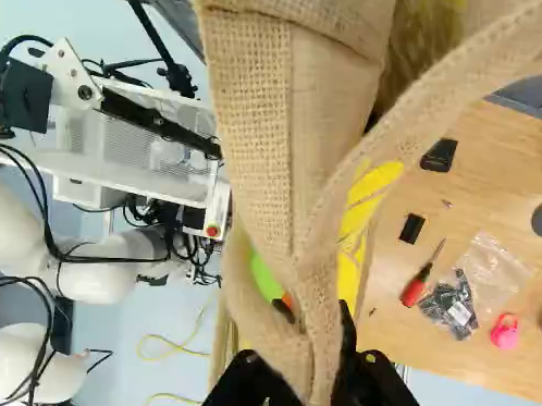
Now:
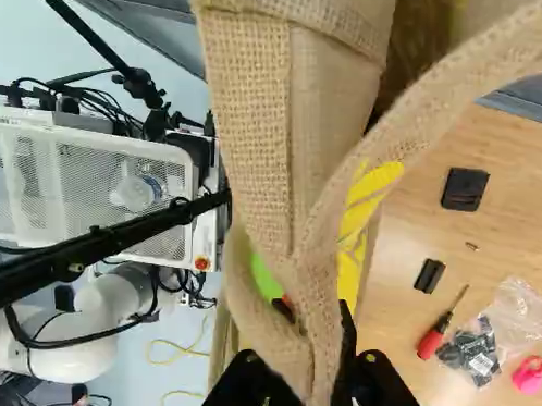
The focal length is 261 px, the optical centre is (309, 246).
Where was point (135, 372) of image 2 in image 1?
[124, 369]
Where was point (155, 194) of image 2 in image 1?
[183, 155]
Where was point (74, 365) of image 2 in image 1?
[98, 284]
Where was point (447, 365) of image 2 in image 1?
[429, 314]
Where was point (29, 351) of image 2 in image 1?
[61, 265]
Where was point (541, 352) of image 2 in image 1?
[514, 309]
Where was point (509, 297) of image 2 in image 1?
[481, 253]
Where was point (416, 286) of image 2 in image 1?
[400, 238]
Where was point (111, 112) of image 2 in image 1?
hidden
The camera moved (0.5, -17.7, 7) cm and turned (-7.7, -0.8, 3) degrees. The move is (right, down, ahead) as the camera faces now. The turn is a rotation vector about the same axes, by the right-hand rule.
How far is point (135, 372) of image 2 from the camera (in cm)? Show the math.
Match in image 1: (124, 369)
Lens distortion: small
Corrected for the turn = (124, 369) rotated by (7.7, 0.8, -3) degrees = (144, 336)
Disparity in y = 336 − 372 = -36 px
Pixels from centre = 336 − 246 = 90 px
Depth = (focal length × move down − pixels from centre × move ahead) ÷ disparity = (261 × (-17.7) − 90 × 7) ÷ (-36) = (-4619.7 − 630) ÷ (-36) = -5249.7 ÷ (-36) = 145.8 cm
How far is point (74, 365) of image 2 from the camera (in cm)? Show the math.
Match in image 1: (98, 284)
Lens distortion: too large to triangulate
Depth ≈ 42.8 cm
